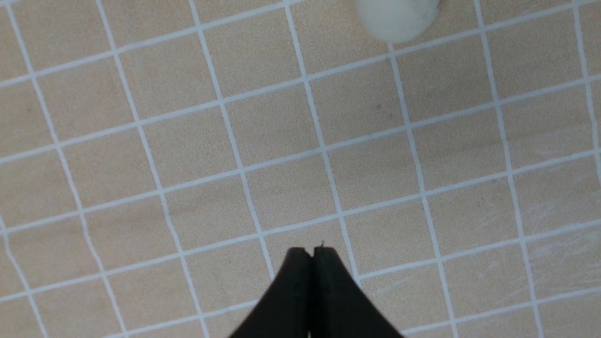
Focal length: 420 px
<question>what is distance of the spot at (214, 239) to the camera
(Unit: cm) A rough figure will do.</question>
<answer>Roughly 24 cm.</answer>
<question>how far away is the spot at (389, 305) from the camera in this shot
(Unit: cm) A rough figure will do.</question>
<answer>I'd say 25 cm.</answer>
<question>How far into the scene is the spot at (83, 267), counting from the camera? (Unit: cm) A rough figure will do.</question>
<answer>It's about 25 cm away.</answer>
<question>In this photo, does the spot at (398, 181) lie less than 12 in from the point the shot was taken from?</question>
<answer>Yes.</answer>
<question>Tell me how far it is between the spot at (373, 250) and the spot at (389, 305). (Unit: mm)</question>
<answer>About 35 mm.</answer>
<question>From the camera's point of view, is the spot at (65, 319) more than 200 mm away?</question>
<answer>Yes.</answer>
